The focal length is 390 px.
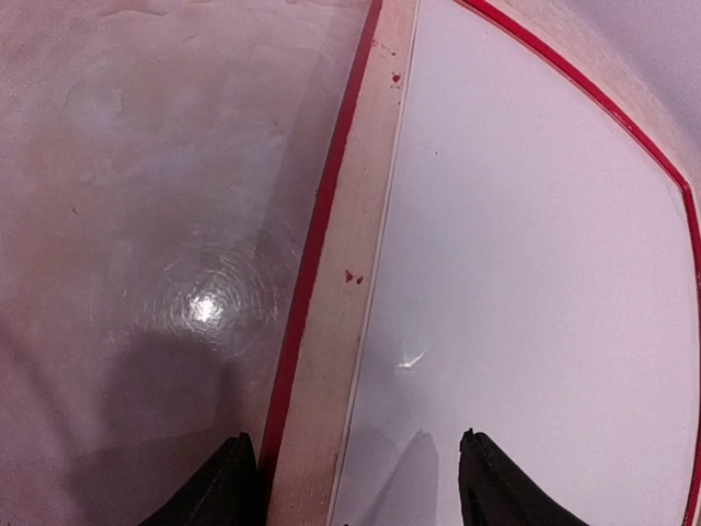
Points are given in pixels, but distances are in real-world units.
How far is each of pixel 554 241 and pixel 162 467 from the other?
17.9 centimetres

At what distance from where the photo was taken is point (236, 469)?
0.081m

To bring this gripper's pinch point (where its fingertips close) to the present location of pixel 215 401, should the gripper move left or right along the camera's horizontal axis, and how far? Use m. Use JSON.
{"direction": "left", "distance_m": 0.039}

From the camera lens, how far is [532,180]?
0.554 ft

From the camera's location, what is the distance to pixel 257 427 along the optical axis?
0.100 meters

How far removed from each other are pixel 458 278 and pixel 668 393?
20.4 cm

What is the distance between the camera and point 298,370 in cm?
9.7

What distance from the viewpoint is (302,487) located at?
0.277 ft

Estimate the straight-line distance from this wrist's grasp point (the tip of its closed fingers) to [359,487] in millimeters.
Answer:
19

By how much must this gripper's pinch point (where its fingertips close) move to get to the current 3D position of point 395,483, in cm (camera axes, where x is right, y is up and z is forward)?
(1.3, -1.9, 1.4)

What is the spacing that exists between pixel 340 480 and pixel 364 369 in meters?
0.035

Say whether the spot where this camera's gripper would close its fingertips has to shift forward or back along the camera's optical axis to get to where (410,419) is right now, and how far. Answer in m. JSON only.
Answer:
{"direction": "forward", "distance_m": 0.022}

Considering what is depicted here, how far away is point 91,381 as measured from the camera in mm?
85

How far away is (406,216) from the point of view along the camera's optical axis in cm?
13.4

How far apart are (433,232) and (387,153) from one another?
1.29 inches

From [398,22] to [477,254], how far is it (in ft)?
0.360

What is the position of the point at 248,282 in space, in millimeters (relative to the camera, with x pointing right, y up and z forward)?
(-30, -5, 109)

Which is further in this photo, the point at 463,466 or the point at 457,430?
the point at 457,430

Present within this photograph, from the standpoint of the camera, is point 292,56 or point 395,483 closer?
point 395,483

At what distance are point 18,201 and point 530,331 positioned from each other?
19.0 centimetres

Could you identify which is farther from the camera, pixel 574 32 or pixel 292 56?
pixel 574 32

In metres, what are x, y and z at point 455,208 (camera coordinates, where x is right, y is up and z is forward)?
(0.040, 0.021, 0.144)

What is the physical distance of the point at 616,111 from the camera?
0.238m

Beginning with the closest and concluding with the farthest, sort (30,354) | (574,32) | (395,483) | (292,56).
(30,354)
(395,483)
(292,56)
(574,32)

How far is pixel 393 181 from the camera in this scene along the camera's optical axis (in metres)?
0.135

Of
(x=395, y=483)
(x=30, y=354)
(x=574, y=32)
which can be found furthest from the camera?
(x=574, y=32)

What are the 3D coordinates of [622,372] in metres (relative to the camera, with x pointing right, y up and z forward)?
(0.148, -0.059, 0.169)
